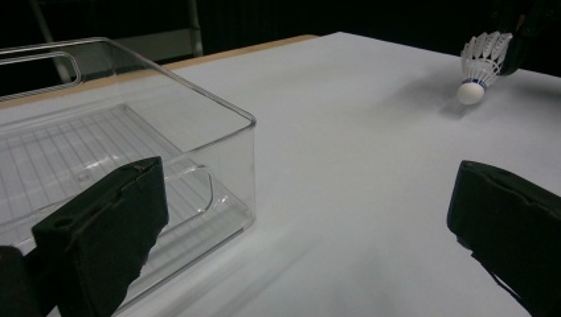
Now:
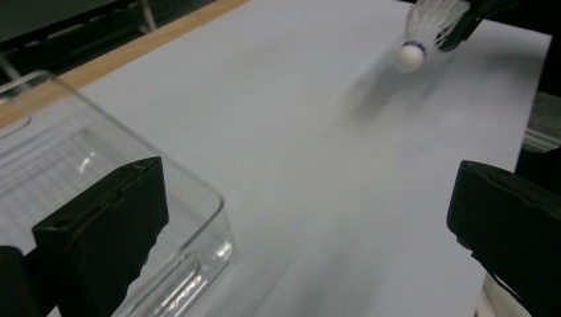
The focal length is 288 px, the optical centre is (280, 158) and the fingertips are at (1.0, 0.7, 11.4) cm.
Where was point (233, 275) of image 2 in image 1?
[246, 244]
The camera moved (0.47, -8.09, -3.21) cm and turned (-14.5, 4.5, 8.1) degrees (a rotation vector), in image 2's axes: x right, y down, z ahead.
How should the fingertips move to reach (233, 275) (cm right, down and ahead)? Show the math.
In image 1: (246, 244)
Lens distortion: small
Corrected for the turn = (246, 244) rotated by (14.5, -4.5, -8.1) degrees = (232, 175)
Disparity in y = 175 − 275 = -100 px
Pixels from centre = 175 − 158 = 17 px
Depth = (focal length × move down − pixels from centre × move ahead) / disparity = (288 × (-8.09) − 17 × (-3.21)) / (-100) = (-2329.92 − (-54.57)) / (-100) = -2275.35 / (-100) = 22.8 cm
Right of the camera = (x − centre x) × depth / focal length = (233 − 280) × 22.8 / 288 = -3.7 cm
Down from the camera = (y − centre y) × depth / focal length = (275 − 158) × 22.8 / 288 = 9.3 cm
From the fingertips = (right, down, depth) − fingertips = (-3.7, 9.3, 22.8) − (1.0, 0.7, 11.4) = (-4.7, 8.6, 11.4) cm
Between the fingers? no
